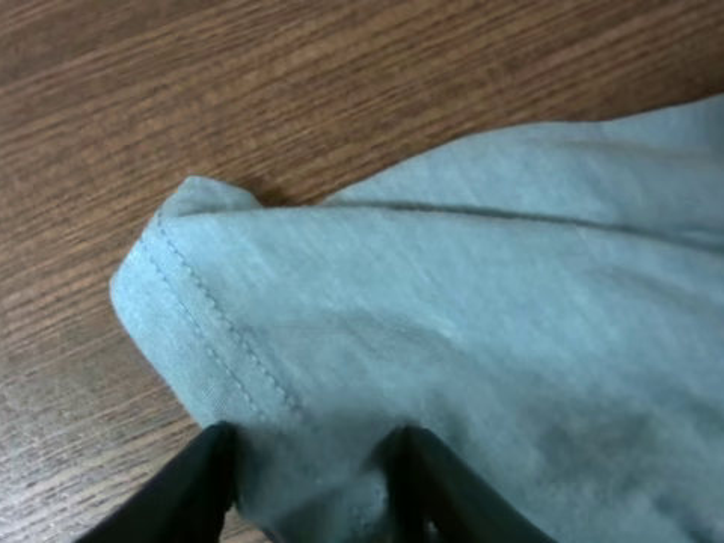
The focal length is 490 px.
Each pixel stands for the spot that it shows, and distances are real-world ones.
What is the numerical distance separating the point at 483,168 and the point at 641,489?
72 mm

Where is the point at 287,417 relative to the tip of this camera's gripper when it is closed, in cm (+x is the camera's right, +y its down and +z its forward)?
(-0.6, -0.5, 0.3)

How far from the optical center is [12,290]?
11.3cm

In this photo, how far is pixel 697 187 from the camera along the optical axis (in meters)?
0.108

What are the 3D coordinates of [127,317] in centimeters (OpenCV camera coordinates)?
(-5.0, 1.0, 10.0)

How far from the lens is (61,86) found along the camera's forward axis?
0.123 meters

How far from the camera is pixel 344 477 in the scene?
96 mm

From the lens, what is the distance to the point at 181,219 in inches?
3.87

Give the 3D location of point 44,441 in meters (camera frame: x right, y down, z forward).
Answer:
(-0.074, 0.040, 0.107)

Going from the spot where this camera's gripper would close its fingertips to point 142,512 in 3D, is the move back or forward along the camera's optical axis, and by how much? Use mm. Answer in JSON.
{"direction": "back", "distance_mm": 37}

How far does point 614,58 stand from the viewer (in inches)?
4.86

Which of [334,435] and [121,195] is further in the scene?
[121,195]

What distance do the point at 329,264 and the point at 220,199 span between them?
0.028m

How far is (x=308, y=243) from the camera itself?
0.100 metres

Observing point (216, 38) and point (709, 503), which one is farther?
point (216, 38)

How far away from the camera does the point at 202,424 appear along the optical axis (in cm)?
9.9

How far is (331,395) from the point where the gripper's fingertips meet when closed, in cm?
1.1

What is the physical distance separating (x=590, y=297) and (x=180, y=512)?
8.5 cm

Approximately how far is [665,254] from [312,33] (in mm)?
97

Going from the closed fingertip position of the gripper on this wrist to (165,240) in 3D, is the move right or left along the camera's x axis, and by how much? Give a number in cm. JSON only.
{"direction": "left", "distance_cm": 3.2}

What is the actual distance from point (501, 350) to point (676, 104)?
7.4cm

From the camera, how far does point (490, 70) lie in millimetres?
123

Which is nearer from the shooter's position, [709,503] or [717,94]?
[709,503]

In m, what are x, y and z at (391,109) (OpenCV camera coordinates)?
(0.007, -0.040, 0.121)
